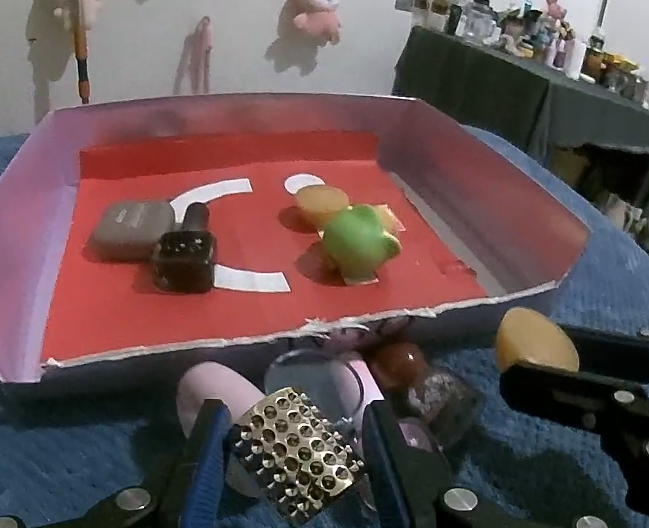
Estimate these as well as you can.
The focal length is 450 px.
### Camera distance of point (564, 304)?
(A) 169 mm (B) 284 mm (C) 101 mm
(B)

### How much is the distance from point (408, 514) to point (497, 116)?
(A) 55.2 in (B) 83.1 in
(A)

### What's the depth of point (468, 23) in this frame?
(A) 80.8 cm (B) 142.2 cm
(B)

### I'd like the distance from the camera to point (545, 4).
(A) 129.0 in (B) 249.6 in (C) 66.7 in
(C)

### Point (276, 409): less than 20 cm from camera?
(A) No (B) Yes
(B)

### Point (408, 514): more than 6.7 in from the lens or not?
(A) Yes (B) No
(B)

